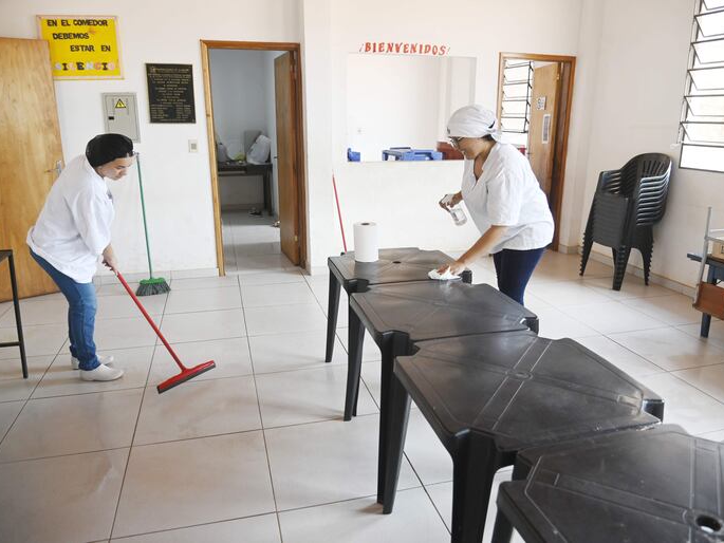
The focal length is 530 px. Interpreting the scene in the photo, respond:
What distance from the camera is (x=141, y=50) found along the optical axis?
4.54 meters

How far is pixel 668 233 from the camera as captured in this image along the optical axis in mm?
4792

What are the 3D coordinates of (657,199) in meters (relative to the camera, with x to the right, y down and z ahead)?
(2.57, -0.63, 4.63)

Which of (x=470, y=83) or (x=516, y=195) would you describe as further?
(x=470, y=83)

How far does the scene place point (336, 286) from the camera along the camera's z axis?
297 centimetres

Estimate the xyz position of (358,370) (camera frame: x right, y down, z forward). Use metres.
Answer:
(-0.01, 0.47, 2.55)

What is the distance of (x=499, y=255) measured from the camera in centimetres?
283

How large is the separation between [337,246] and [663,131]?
3160mm

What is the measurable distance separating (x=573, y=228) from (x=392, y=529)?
4.76 meters

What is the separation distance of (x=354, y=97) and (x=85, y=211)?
533 centimetres

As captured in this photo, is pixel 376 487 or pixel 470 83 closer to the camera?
pixel 376 487

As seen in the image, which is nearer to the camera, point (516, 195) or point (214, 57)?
point (516, 195)

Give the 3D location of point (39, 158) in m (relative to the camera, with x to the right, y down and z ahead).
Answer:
(-2.59, -0.91, 4.32)

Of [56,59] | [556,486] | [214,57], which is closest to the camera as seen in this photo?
[556,486]

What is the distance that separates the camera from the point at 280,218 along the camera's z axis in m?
6.06

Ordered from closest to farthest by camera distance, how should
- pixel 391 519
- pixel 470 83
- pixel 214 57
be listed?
pixel 391 519, pixel 470 83, pixel 214 57

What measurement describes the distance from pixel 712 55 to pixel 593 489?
4.58 m

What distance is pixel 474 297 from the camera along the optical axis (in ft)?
7.14

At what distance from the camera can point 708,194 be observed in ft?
14.2

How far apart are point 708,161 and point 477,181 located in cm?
295

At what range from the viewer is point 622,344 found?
3.58m

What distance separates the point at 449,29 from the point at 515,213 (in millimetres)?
3433

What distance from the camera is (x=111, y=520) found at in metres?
2.01
